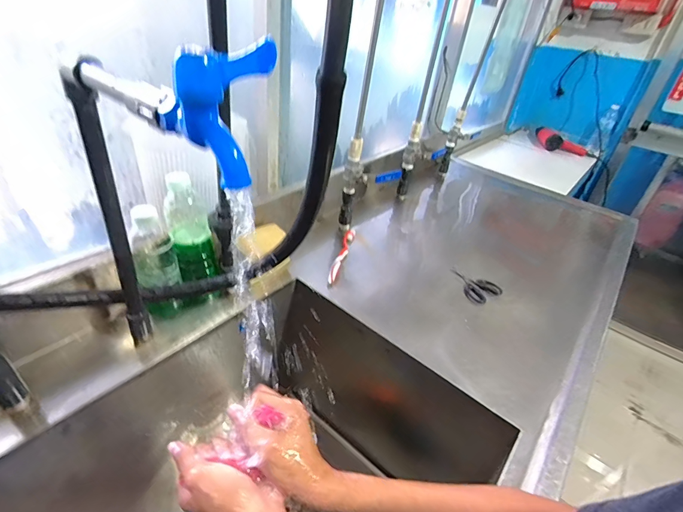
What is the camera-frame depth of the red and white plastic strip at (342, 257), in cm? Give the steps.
Edges: (352, 228), (328, 285)
Actual span across the view: about 12.7 cm
Span in the image = sqrt((352 - 328)^2 + (285 - 228)^2) = 62 px
Focal length: about 370 px
Distance = focal length * actual span / span in the image = 370 * 12.7 / 62 = 75.8 cm
